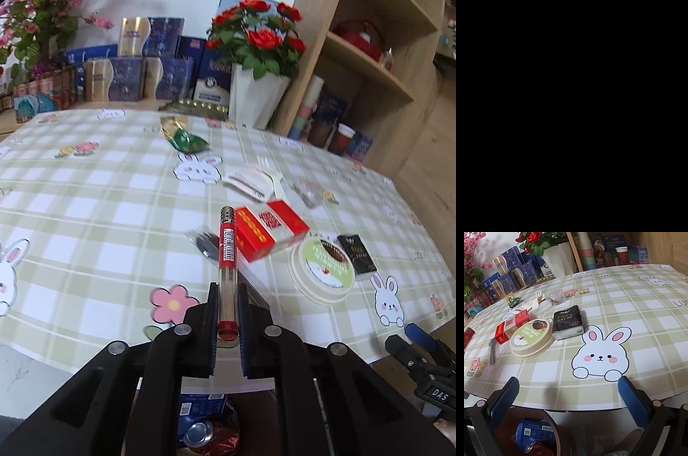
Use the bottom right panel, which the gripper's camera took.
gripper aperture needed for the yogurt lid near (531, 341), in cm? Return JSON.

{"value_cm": 8.0}

